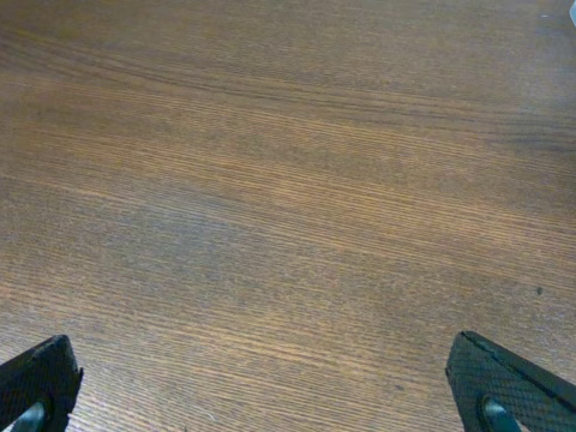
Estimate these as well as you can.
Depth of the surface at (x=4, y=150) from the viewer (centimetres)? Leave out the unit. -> 27.8
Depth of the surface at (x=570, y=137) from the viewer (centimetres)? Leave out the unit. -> 27.6
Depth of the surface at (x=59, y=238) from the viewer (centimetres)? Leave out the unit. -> 24.4
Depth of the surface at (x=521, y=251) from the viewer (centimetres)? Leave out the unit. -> 23.8
